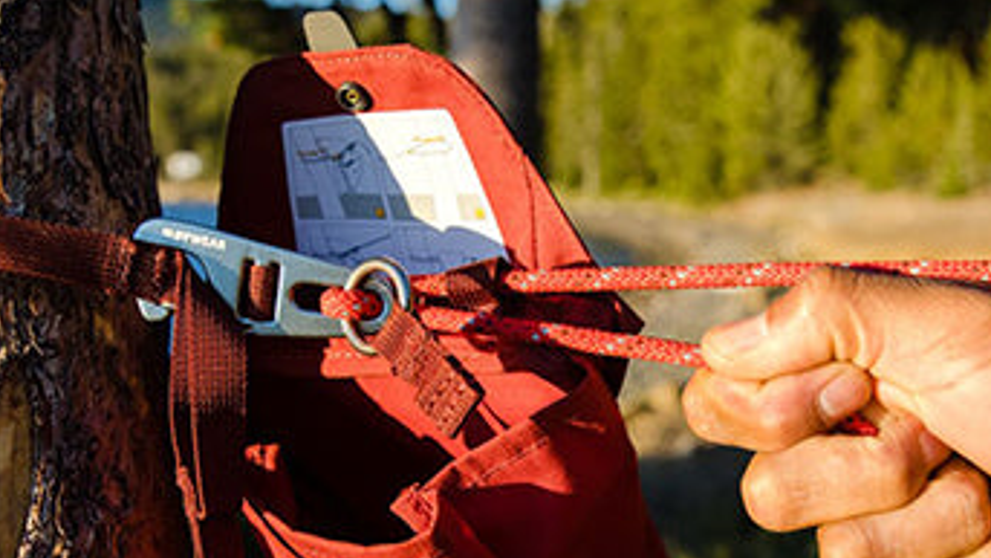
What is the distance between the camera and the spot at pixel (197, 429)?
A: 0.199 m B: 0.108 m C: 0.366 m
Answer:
C
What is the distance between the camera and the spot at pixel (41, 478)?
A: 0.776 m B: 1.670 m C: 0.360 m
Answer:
C
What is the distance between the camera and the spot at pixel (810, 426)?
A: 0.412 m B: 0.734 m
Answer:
A
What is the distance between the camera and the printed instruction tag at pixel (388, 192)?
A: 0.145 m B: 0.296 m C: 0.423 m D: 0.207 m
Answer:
C
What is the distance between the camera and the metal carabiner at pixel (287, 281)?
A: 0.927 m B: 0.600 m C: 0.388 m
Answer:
C
